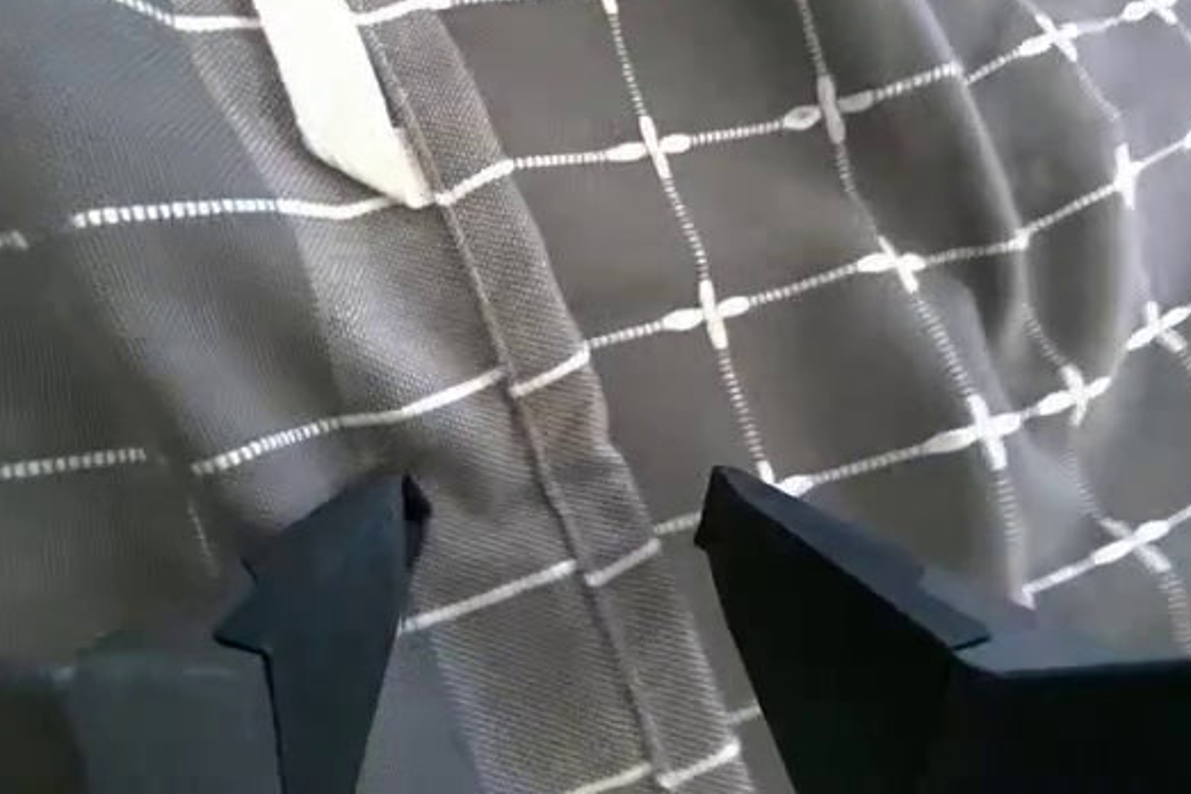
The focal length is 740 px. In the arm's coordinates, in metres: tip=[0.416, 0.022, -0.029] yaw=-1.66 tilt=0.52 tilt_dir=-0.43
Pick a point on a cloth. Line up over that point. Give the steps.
Cloth: at (822, 249)
Spot straight below the gripper: (555, 508)
Gap right in the image ≈ 0.055 m
Gap up in the image ≈ 0.050 m
Image right, in the arm's axes = (cos(yaw), sin(yaw)) = (cos(-1.66), sin(-1.66)) = (-0.089, -0.996)
Image up, in the arm's axes = (-sin(yaw), cos(yaw)) = (0.996, -0.089)
Move = gap right × image right + gap up × image up = 0.055 × (-0.089, -0.996) + 0.050 × (0.996, -0.089) = (0.045, -0.059) m
Target = tip + move = (0.416, 0.022) + (0.045, -0.059) = (0.461, -0.037) m
Length of the move = √(0.045² + (-0.059)²) = 0.074 m
Lined up already (within 0.02 m)? 0.074 ≥ 0.02, so no
